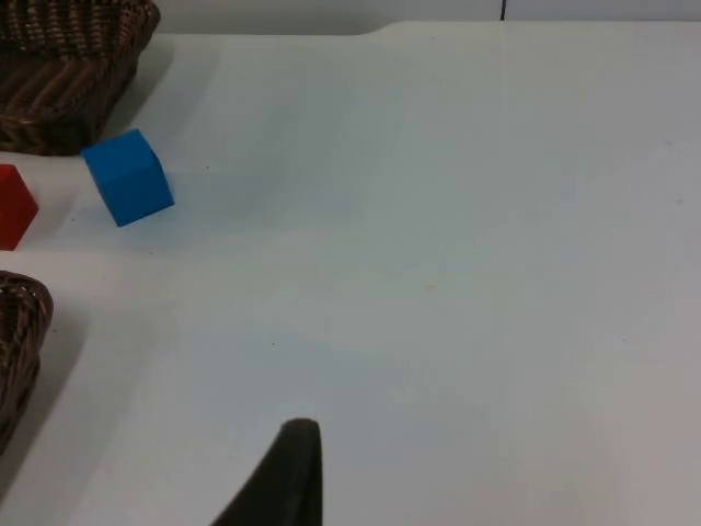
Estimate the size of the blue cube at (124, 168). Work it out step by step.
True span ~ 6.7 cm
Opposite edges: (111, 139), (147, 215)
Apparent span = sqrt((147 - 111)**2 + (215 - 139)**2) = 84 px
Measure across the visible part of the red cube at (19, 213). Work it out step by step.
True span ~ 5.4 cm
Opposite edges: (19, 173), (19, 241)
Apparent span = 241 - 173 = 68 px
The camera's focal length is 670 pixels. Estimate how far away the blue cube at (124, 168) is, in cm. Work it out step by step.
Depth = focal length * true span / apparent span = 670 * 6.7 / 84 = 53.4 cm
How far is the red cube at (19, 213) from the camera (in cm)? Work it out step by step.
Depth = focal length * true span / apparent span = 670 * 5.4 / 68 = 53.2 cm
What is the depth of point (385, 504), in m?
0.389
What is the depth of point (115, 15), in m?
0.661
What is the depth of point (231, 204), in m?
0.561
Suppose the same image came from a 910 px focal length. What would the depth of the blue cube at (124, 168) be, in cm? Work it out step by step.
Depth = focal length * true span / apparent span = 910 * 6.7 / 84 = 72.6 cm
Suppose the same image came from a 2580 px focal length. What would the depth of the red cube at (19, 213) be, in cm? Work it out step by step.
Depth = focal length * true span / apparent span = 2580 * 5.4 / 68 = 204.9 cm
